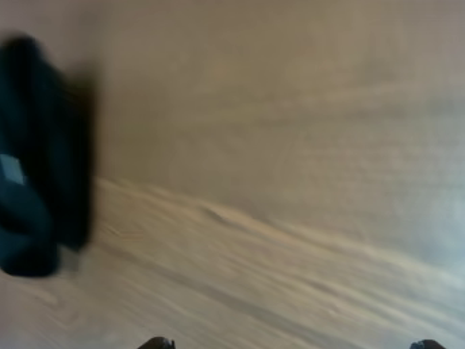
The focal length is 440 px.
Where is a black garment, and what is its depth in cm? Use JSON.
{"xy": [16, 127], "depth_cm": 42.9}
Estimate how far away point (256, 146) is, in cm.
36.6
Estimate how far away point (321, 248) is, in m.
0.325
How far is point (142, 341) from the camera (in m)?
0.442
